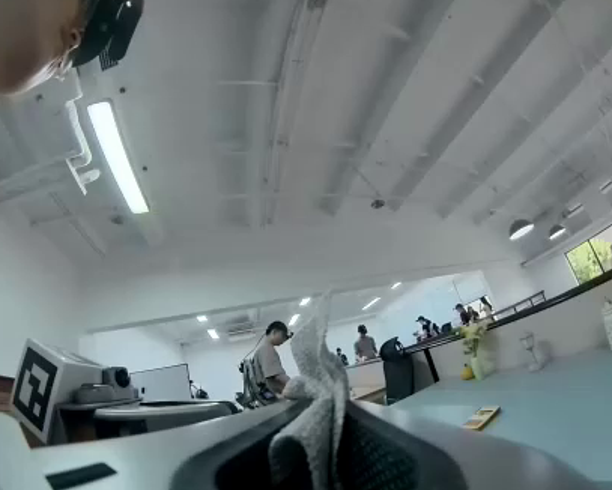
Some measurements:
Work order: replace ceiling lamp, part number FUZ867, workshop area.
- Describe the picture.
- A dark gripper holds a pale cloth above a table in a bright white room, with several people working in the background.
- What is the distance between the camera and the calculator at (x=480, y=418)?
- Maybe 45 cm.
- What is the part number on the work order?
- The part number is FUZ867.
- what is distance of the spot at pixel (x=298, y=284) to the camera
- Its depth is about 324 cm.
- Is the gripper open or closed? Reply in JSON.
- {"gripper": "closed"}
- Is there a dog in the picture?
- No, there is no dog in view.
